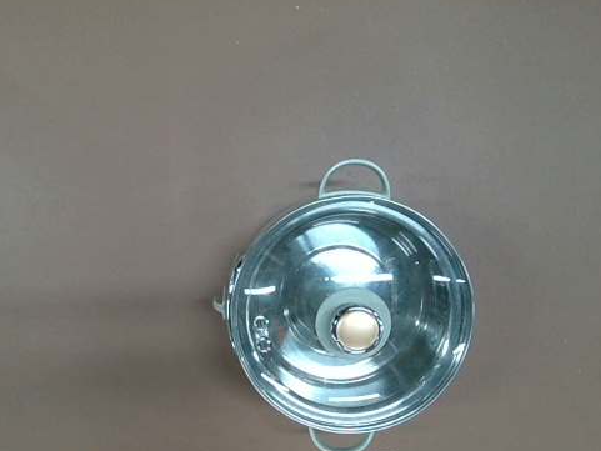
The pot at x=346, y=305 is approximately 24.1 cm in width.
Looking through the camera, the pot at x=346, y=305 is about 43.7 cm away.
